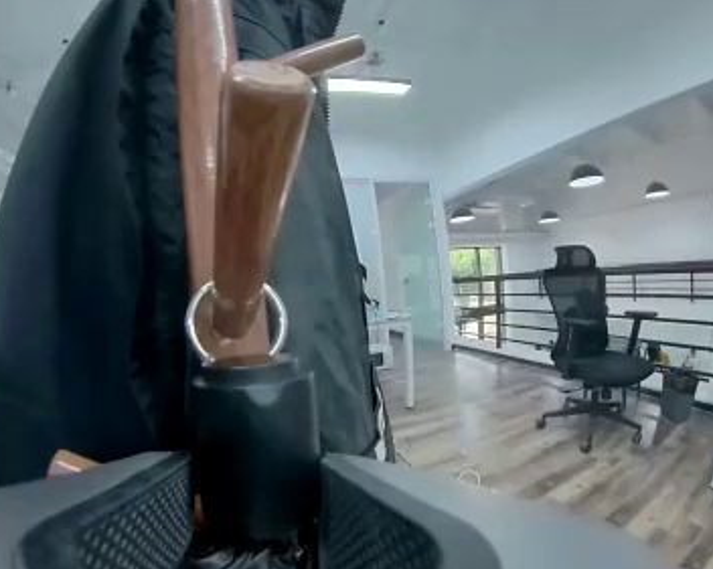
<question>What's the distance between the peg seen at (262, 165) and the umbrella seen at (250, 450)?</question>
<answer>7.8 centimetres</answer>
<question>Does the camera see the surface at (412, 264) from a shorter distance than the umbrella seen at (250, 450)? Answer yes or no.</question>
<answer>no</answer>
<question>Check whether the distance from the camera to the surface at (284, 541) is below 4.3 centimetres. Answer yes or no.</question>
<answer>no</answer>
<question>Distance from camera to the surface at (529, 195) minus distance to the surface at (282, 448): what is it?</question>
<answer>414.9 centimetres</answer>
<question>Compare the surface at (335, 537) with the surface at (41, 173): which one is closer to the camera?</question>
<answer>the surface at (335, 537)</answer>
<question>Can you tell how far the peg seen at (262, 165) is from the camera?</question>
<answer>6.2 centimetres</answer>
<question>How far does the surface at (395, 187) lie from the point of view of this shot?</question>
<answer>416.7 centimetres</answer>
